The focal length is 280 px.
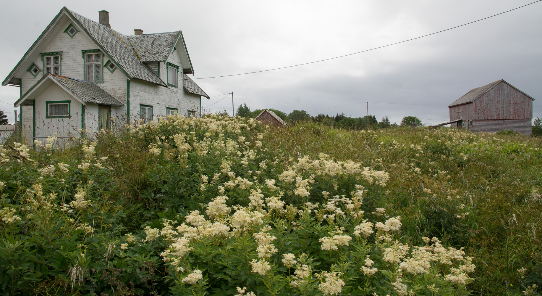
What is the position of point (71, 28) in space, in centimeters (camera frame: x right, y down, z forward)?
(-1179, -703, 1631)

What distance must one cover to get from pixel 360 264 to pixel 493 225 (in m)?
3.55

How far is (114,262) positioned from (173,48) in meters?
19.9

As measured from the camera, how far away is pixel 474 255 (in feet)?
11.9

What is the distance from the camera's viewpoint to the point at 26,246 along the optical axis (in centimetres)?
236

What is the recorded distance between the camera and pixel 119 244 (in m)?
2.72

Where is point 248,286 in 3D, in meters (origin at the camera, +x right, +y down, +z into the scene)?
(-0.18, 1.08, 2.15)

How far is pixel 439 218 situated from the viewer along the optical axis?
14.6ft

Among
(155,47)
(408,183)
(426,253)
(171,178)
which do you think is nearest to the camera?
(426,253)

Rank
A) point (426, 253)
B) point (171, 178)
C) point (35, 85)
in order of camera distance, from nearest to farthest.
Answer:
point (426, 253)
point (171, 178)
point (35, 85)

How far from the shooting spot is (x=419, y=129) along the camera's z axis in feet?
42.6

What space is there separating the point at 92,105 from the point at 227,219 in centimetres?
1514

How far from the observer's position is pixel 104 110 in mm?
15289

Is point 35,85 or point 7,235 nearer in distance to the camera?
point 7,235

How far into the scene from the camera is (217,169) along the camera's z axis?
4730mm

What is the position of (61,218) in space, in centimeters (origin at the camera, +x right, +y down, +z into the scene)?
(-213, 72, 281)

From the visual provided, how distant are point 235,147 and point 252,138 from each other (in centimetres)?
161

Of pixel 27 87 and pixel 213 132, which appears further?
pixel 27 87

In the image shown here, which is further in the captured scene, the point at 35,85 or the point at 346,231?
the point at 35,85

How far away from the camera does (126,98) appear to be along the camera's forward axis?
1587 cm

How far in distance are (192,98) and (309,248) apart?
2159 centimetres

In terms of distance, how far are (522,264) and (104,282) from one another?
474cm

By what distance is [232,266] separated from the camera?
2275mm
